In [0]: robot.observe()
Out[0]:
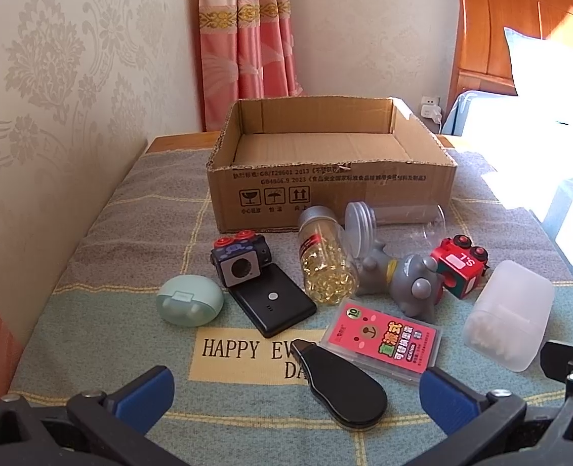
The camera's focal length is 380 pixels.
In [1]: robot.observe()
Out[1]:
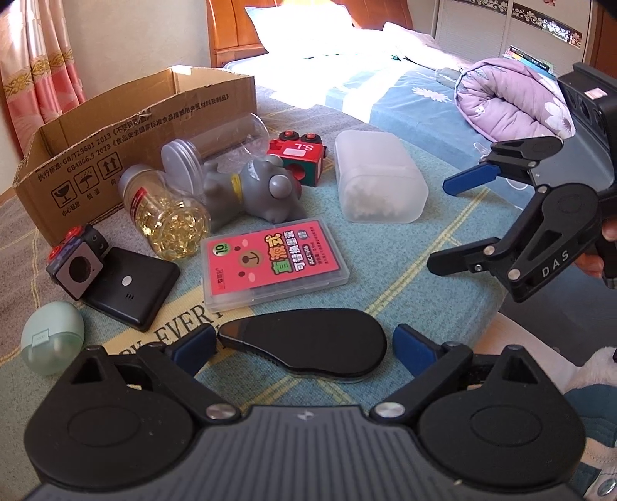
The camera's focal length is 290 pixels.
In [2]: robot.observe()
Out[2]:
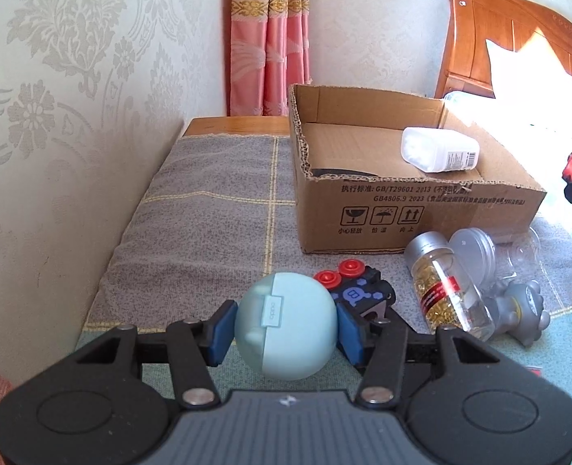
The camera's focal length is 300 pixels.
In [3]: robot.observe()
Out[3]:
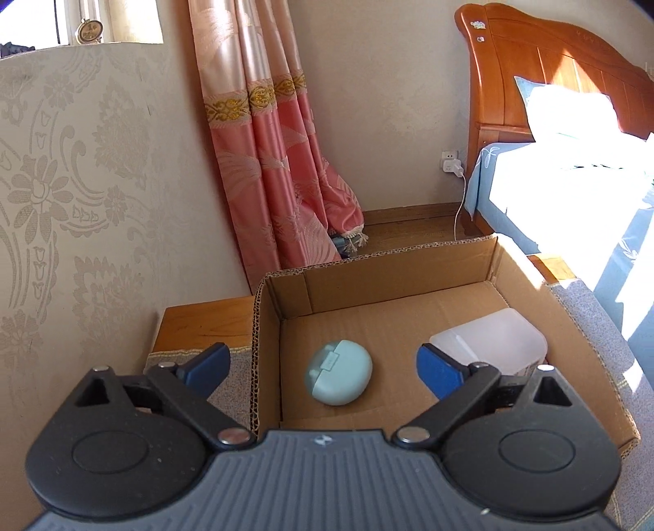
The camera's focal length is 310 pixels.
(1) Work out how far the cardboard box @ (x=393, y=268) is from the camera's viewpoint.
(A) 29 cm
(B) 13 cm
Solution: (A)
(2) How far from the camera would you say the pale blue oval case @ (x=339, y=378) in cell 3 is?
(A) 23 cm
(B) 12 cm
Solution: (A)
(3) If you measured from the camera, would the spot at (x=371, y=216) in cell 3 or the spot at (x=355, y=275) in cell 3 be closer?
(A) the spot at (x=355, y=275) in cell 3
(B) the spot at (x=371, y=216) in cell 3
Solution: (A)
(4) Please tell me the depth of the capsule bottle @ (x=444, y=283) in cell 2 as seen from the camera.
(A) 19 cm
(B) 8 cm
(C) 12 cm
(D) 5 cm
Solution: (A)
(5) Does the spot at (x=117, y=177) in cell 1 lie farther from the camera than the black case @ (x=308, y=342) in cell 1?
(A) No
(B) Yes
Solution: (B)
